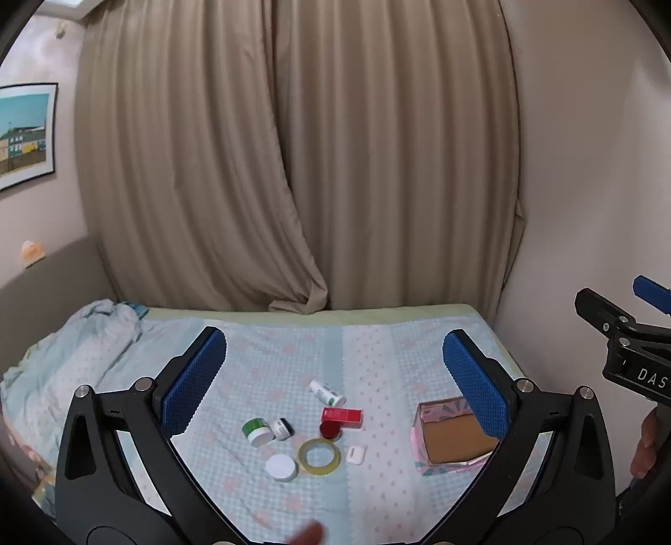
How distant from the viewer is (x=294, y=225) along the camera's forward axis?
94.0 centimetres

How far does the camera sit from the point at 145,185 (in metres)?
0.938

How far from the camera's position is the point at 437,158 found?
85.7cm

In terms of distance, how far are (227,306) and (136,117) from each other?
104.4cm

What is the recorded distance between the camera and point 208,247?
1.070 metres

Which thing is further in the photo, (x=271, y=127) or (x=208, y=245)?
(x=208, y=245)

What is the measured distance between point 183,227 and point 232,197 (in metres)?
0.280

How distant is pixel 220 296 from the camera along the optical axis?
113.9cm

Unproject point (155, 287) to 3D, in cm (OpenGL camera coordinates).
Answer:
(-96.7, -13.5, -113.6)

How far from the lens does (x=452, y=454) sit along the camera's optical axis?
47.4cm

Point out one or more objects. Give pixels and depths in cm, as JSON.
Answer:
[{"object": "small dark-lidded jar", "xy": [281, 429], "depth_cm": 57.1}, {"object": "white bottle", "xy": [326, 393], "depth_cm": 69.6}, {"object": "green-banded jar", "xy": [256, 432], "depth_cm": 54.2}, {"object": "white-lidded jar", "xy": [281, 466], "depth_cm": 47.1}, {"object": "small white case", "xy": [357, 454], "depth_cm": 52.2}, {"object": "red box", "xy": [342, 416], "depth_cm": 61.1}]

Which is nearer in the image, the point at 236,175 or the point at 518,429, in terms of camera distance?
the point at 518,429

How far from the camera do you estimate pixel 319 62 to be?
75.5 cm

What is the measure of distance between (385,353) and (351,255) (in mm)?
419

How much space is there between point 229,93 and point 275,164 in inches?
13.79

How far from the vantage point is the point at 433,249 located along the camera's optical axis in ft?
3.373

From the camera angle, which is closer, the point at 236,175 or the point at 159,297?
the point at 236,175

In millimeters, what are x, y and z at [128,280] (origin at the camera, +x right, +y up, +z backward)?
(-1213, -106, -1148)
